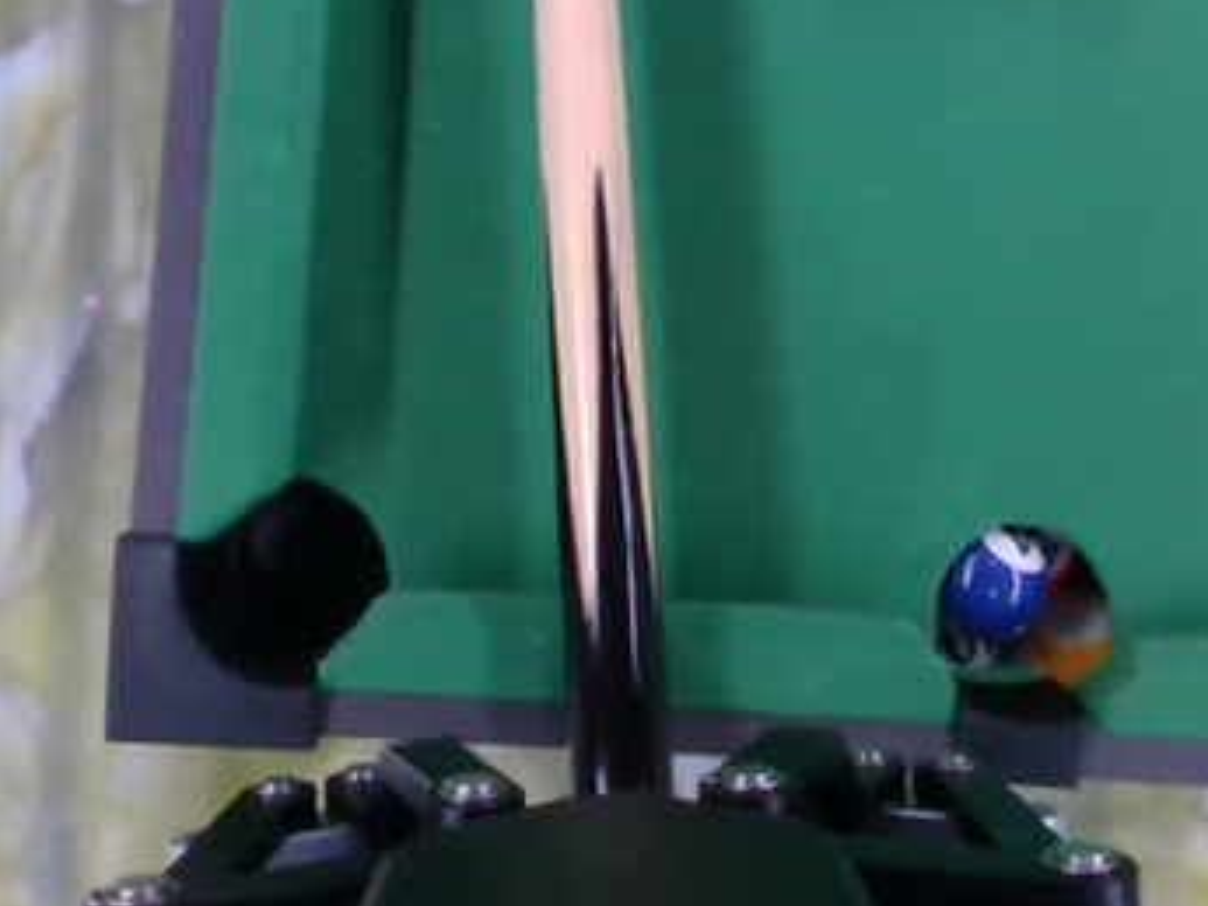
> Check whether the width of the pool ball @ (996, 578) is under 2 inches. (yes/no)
yes
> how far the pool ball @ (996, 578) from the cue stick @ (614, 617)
3.4 inches
